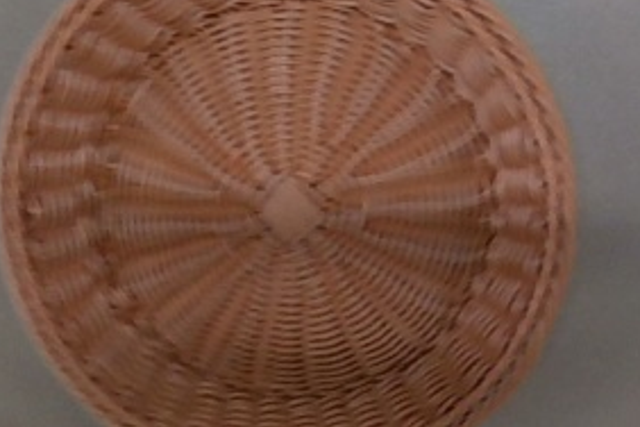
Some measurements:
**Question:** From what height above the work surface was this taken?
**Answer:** 19.1in

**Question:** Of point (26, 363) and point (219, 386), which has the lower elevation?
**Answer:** point (26, 363)

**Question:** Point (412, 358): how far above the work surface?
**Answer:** 0.9in

